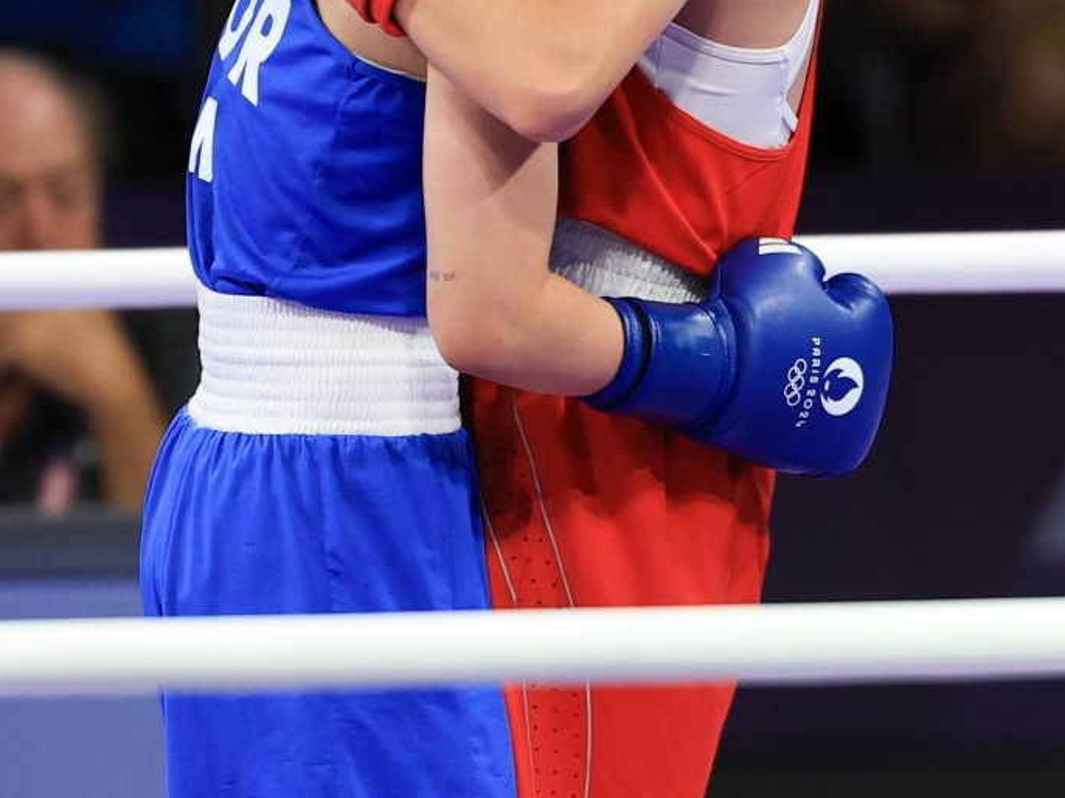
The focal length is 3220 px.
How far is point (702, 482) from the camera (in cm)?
218.2
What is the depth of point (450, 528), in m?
2.124
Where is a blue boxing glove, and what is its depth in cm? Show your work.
Location: (763, 362)
Opposite edges: (623, 359), (890, 365)
Size in the image = sqrt((890 - 623)^2 + (365 - 359)^2) = 267 px
Real size: about 17.5 cm
Depth = focal length * real size / size in the image = 3220 * 17.5 / 267 = 211.0 cm
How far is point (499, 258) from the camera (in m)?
2.024
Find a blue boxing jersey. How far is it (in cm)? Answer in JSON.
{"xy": [317, 138], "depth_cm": 211.4}
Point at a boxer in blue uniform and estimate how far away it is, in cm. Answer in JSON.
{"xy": [315, 446], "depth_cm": 213.7}
